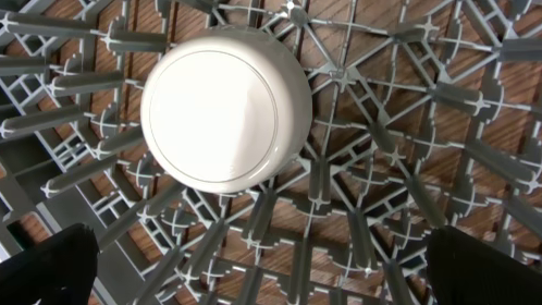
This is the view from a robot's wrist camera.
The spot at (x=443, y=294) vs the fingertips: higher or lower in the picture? lower
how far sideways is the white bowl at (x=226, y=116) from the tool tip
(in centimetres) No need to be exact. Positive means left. 2
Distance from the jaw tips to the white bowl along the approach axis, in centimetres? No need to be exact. 12
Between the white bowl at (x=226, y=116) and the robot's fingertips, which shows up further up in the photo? the white bowl at (x=226, y=116)
